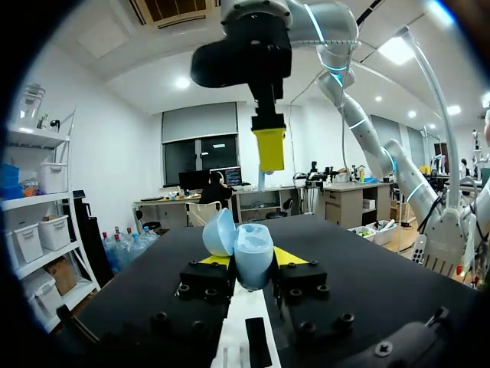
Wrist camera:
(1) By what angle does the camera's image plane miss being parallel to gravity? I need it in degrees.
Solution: 2 degrees
